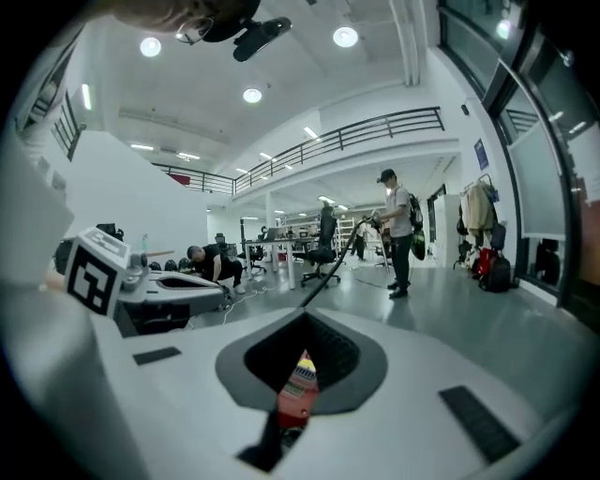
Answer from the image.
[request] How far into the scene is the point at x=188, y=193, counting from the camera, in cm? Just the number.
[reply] 334
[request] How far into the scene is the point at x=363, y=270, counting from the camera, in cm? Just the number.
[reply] 303
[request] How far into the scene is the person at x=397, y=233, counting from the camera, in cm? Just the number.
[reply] 159
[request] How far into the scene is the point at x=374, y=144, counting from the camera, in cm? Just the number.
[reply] 275
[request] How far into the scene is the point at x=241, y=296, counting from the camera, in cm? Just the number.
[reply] 188
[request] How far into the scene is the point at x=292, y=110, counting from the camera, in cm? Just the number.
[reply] 410
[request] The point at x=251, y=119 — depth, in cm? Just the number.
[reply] 466
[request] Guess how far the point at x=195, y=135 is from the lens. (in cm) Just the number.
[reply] 494
